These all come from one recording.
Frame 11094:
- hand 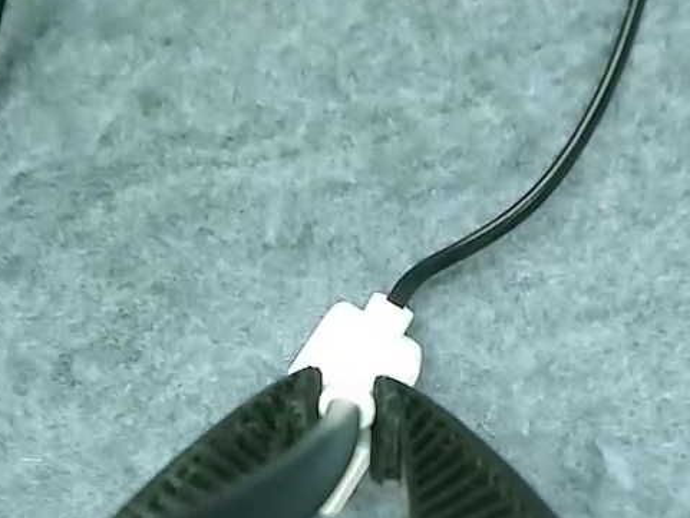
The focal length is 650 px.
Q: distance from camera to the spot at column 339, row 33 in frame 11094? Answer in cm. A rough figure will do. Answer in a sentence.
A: It's 16 centimeters away.
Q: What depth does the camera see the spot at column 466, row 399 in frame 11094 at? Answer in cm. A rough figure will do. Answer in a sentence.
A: The depth is 17 centimeters.
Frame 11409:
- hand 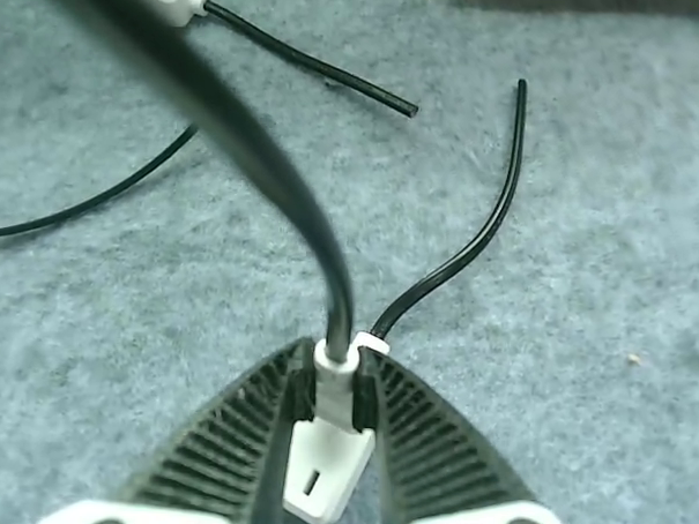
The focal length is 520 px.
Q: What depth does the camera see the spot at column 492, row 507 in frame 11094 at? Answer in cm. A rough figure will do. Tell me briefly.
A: Somewhere near 9 centimeters.
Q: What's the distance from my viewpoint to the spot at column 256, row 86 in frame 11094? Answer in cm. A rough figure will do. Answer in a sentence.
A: The camera is 17 centimeters from the spot at column 256, row 86 in frame 11094.
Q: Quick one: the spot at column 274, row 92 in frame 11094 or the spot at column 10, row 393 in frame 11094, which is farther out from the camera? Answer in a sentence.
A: The spot at column 10, row 393 in frame 11094 is the more distant one.
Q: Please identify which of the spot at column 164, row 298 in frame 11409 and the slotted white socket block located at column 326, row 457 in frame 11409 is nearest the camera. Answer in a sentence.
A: The slotted white socket block located at column 326, row 457 in frame 11409 is the nearer one.
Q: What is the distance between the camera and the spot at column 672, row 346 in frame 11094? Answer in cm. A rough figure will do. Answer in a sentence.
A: The depth is 16 centimeters.
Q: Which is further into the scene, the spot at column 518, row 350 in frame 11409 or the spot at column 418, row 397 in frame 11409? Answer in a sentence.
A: I'd go with the spot at column 518, row 350 in frame 11409.
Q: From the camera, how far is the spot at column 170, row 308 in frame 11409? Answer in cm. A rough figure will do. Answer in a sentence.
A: I'd say 20 centimeters.
